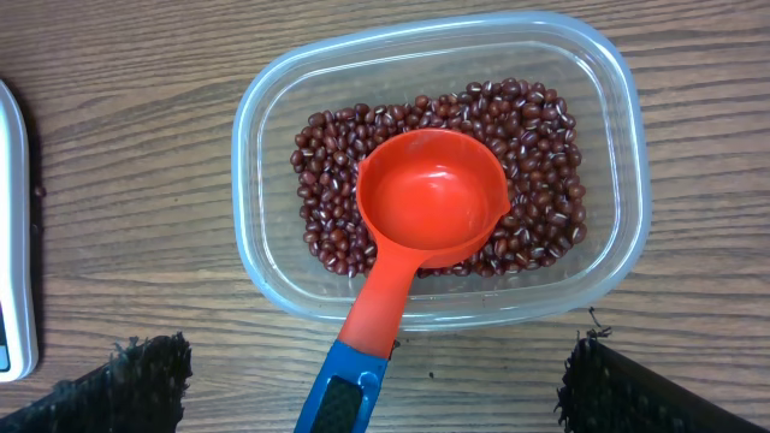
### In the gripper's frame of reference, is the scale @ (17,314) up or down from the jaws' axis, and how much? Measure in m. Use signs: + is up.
-0.085

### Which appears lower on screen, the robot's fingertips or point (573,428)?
Point (573,428)

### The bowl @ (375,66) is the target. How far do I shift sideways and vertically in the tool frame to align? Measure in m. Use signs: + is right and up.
-0.003, 0.060

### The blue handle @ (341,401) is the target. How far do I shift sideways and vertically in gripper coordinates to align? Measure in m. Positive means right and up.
-0.014, -0.040

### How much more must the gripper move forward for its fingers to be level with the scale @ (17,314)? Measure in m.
0.120

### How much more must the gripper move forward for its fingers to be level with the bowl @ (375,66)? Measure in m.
0.106

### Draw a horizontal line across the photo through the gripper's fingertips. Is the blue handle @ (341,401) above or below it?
Below

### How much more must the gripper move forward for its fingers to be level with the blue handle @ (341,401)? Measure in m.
0.021

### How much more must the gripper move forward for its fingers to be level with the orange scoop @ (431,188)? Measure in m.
0.103

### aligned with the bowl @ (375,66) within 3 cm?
No

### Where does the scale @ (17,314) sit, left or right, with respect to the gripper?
left

